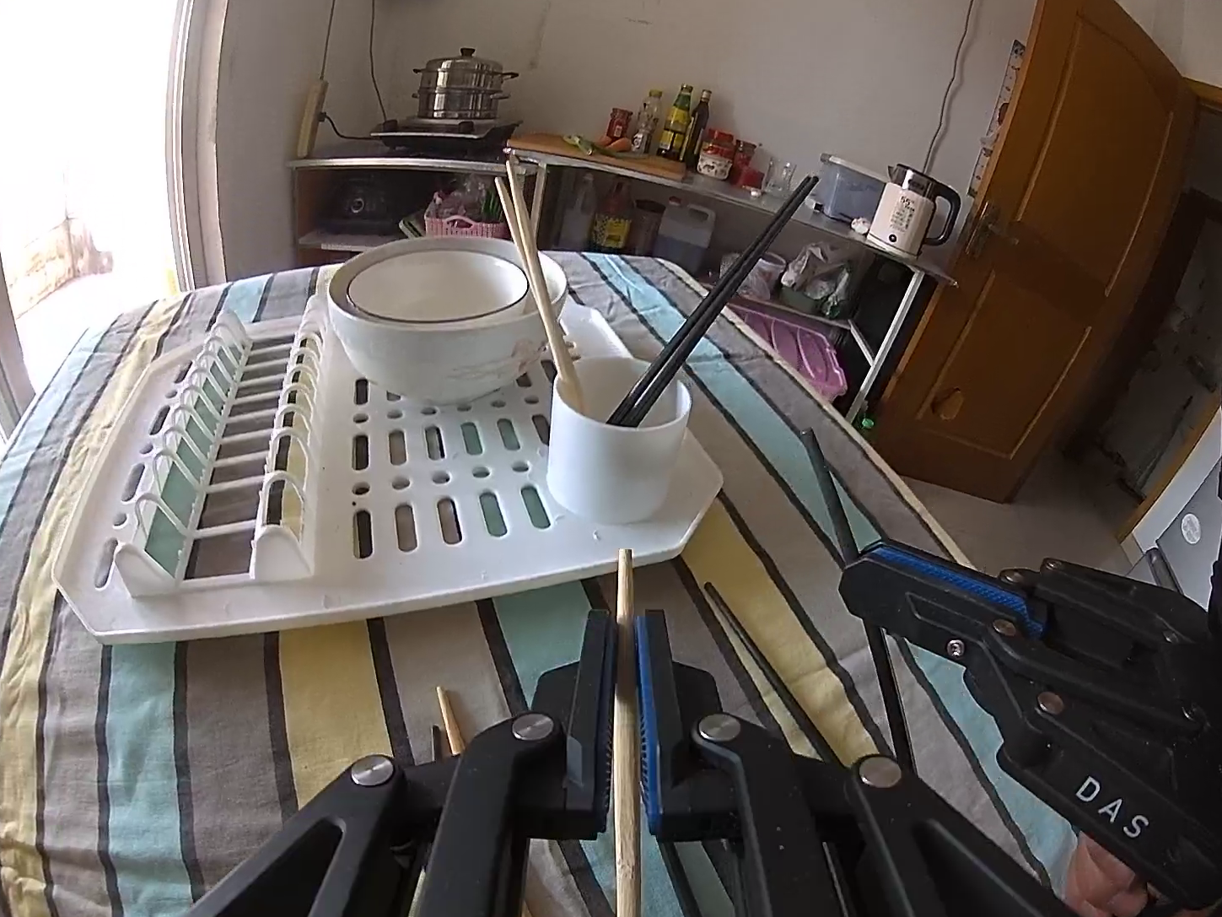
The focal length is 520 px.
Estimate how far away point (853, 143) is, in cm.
126.4
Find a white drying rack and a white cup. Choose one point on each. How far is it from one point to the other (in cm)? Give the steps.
White drying rack: at (262, 488), depth ≈ 23.3 cm
White cup: at (609, 473), depth ≈ 24.6 cm
Offset in the image plane ≈ 19.2 cm
Depth offset = 24.6 - 23.3 = 1.3 cm
Straight-line distance = √(offset in the image plane² + depth offset²) = √(19.2² + 1.3²) = 19.2 cm
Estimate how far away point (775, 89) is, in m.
1.19
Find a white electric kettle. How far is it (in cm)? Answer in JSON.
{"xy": [904, 214], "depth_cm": 103.4}
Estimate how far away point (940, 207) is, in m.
1.02
